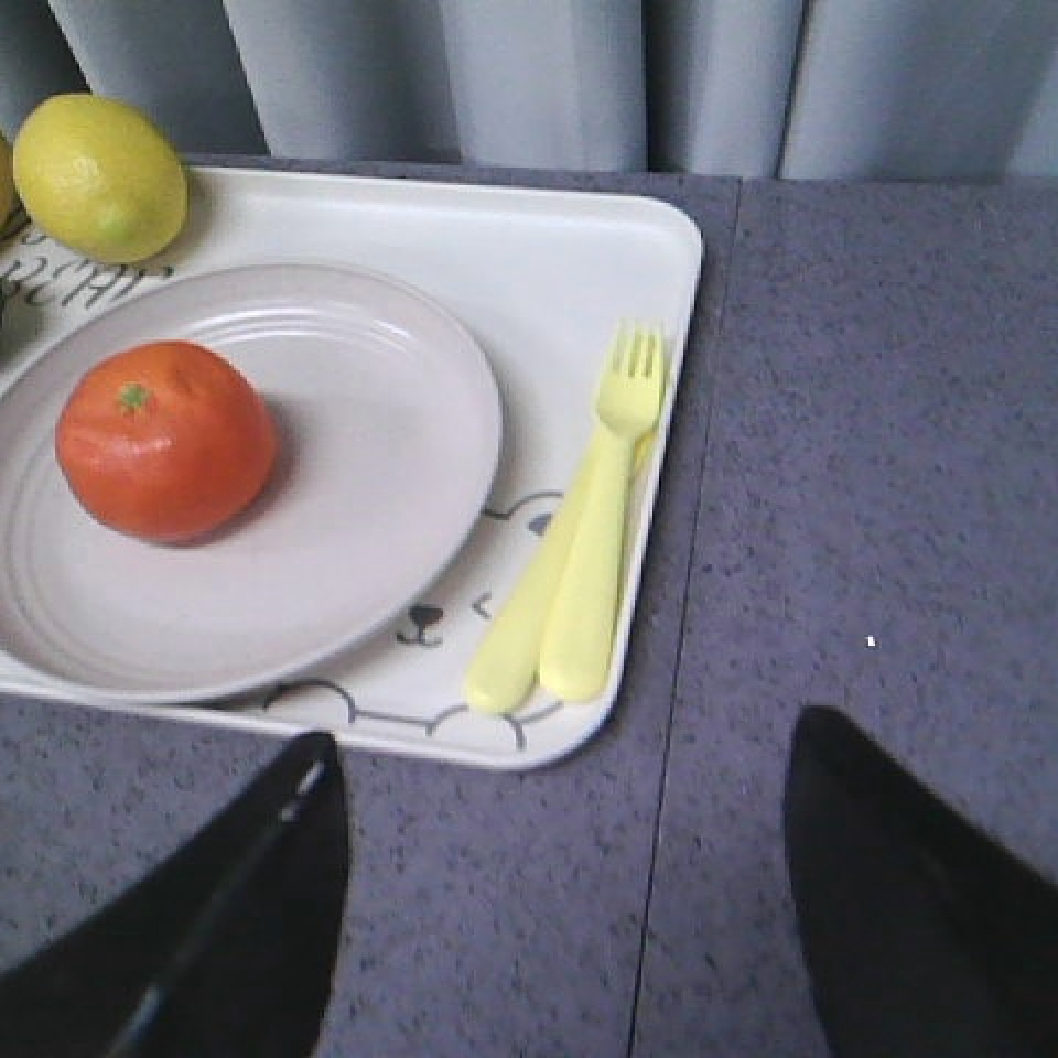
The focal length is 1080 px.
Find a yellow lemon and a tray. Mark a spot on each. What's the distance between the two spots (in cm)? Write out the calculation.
Yellow lemon: pixel (102, 181), depth ≈ 44.1 cm
Tray: pixel (543, 270), depth ≈ 46.3 cm
Gap across the image ≈ 18.0 cm
Depth gap = 46.3 − 44.1 = 2.2 cm
Distance = √(gap across the image² + depth gap²) = √(18.0² + 2.2²) = 18.1 cm
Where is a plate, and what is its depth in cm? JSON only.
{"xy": [380, 391], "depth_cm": 43.0}
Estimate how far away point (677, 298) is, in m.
0.439
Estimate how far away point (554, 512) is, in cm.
38.7
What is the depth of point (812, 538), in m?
0.376
